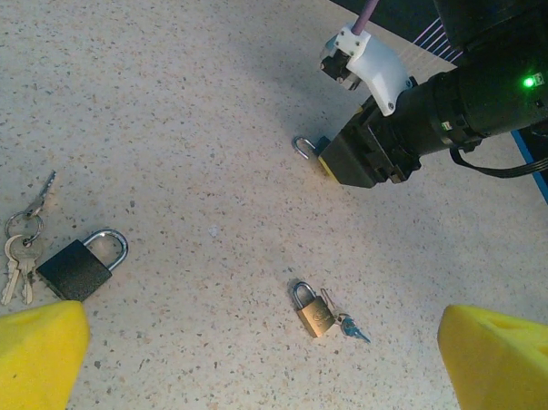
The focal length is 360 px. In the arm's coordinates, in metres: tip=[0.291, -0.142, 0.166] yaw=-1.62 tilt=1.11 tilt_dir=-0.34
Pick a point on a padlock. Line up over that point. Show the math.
Padlock: pixel (74, 273)
Going straight down, the gripper lands at: (130, 370)
Gap right in the image ≈ -0.044 m
Gap up in the image ≈ 0.048 m
Image right, in the arm's axes = (cos(yaw), sin(yaw)) = (cos(-1.62), sin(-1.62)) = (-0.049, -0.999)
Image up, in the arm's axes = (-sin(yaw), cos(yaw)) = (0.999, -0.049)
Move = gap right * image right + gap up * image up = -0.044 * (-0.049, -0.999) + 0.048 * (0.999, -0.049) = (0.050, 0.042) m
New position = tip + move = (0.291, -0.142) + (0.050, 0.042) = (0.341, -0.100) m
Length of the move = sqrt(0.050^2 + 0.042^2) = 0.065 m
Lined up before moving (within 0.02 m)? 0.065 >= 0.02, so no
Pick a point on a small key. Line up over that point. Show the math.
Small key: pixel (27, 253)
Going straight down, the gripper lands at: (130, 370)
Gap right in the image ≈ -0.072 m
Gap up in the image ≈ 0.059 m
Image right, in the arm's axes = (cos(yaw), sin(yaw)) = (cos(-1.62), sin(-1.62)) = (-0.049, -0.999)
Image up, in the arm's axes = (-sin(yaw), cos(yaw)) = (0.999, -0.049)
Move = gap right * image right + gap up * image up = -0.072 * (-0.049, -0.999) + 0.059 * (0.999, -0.049) = (0.062, 0.069) m
New position = tip + move = (0.291, -0.142) + (0.062, 0.069) = (0.353, -0.073) m
Length of the move = sqrt(0.062^2 + 0.069^2) = 0.093 m
Lined up before moving (within 0.02 m)? 0.093 >= 0.02, so no
